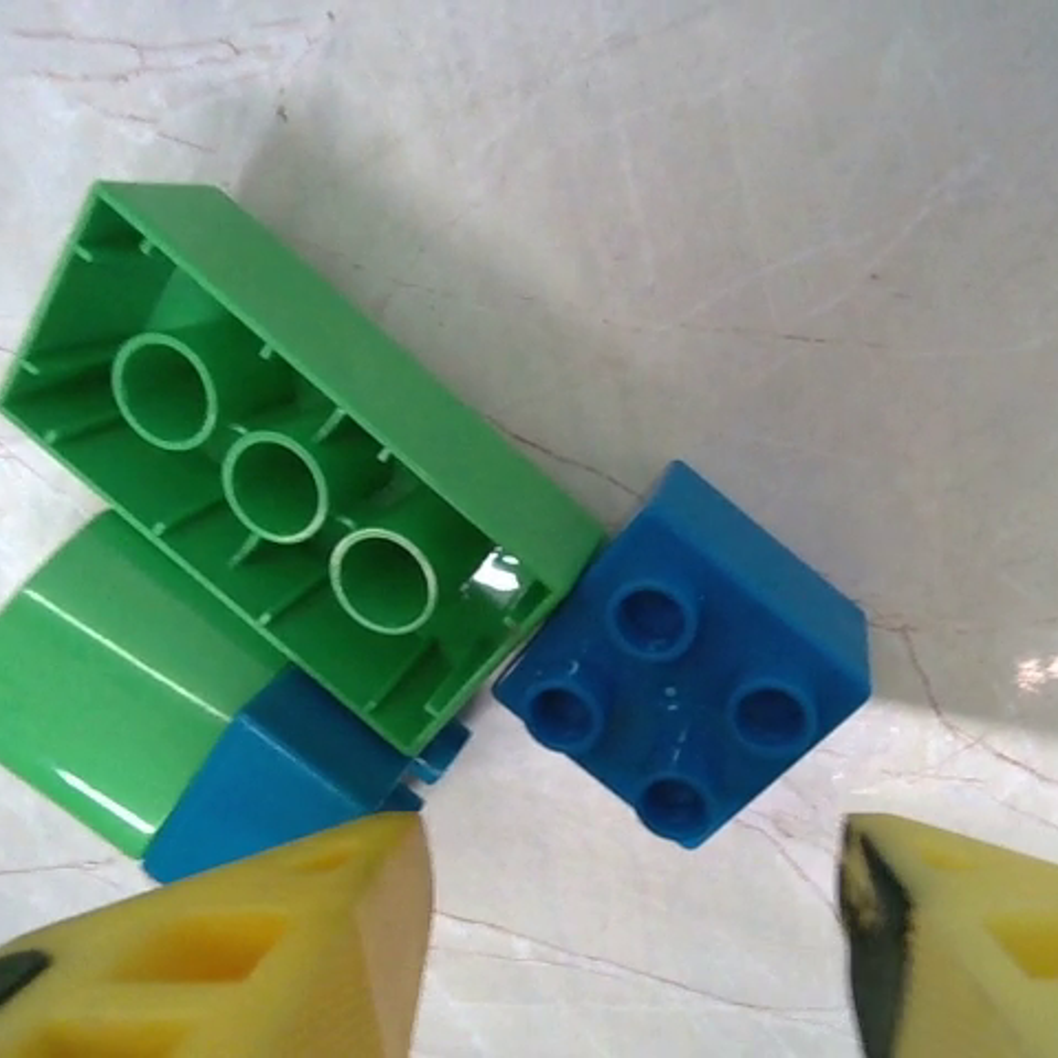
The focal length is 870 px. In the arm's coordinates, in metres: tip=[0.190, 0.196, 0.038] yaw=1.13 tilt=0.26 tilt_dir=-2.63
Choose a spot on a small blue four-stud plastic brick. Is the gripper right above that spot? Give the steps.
Small blue four-stud plastic brick: at (294, 770)
Going straight down, the gripper lands at: (644, 824)
Error right in the image ≈ -0.039 m
Error up in the image ≈ 0.007 m
Image right, in the arm's axes = (cos(yaw), sin(yaw)) = (cos(1.13), sin(1.13)) = (0.427, 0.904)
Image up, in the arm's axes = (-sin(yaw), cos(yaw)) = (-0.904, 0.427)
Move = error right × image right + error up × image up = -0.039 × (0.427, 0.904) + 0.007 × (-0.904, 0.427) = (-0.023, -0.032) m
Target = tip + move = (0.190, 0.196) + (-0.023, -0.032) = (0.167, 0.164) m
Distance to move = √((-0.023)² + (-0.032)²) = 0.039 m
Lined up (within 0.02 m)? 0.039 ≥ 0.02, so no
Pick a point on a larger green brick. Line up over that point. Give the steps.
Larger green brick: at (230, 424)
Going straight down, the gripper lands at: (644, 824)
Error right in the image ≈ -0.048 m
Error up in the image ≈ 0.044 m
Image right, in the arm's axes = (cos(yaw), sin(yaw)) = (cos(1.13), sin(1.13)) = (0.427, 0.904)
Image up, in the arm's axes = (-sin(yaw), cos(yaw)) = (-0.904, 0.427)
Move = error right × image right + error up × image up = -0.048 × (0.427, 0.904) + 0.044 × (-0.904, 0.427) = (-0.060, -0.025) m
Target = tip + move = (0.190, 0.196) + (-0.060, -0.025) = (0.130, 0.171) m
Distance to move = √((-0.060)² + (-0.025)²) = 0.065 m
Lined up to begin with (within 0.02 m)? 0.065 ≥ 0.02, so no
